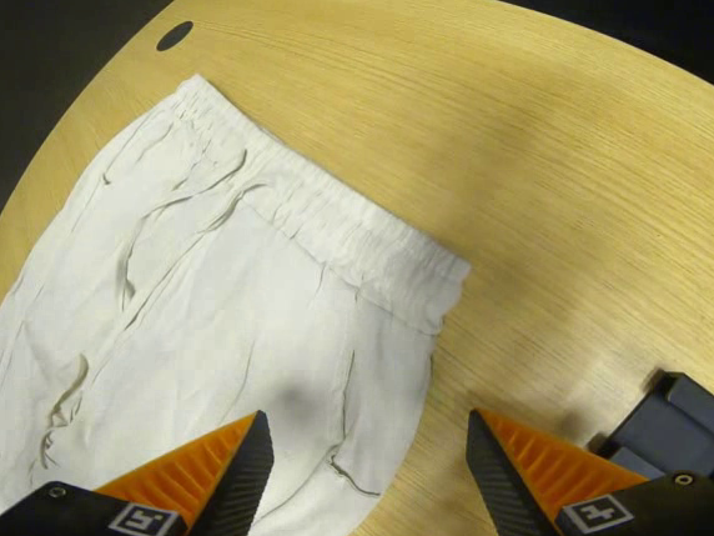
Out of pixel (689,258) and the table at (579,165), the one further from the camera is the table at (579,165).
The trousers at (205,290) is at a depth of 21.1 centimetres.
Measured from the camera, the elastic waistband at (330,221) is 20.0 centimetres away.
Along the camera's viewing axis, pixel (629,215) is 15.5 centimetres out.
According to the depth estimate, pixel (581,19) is 55.8 centimetres from the camera.
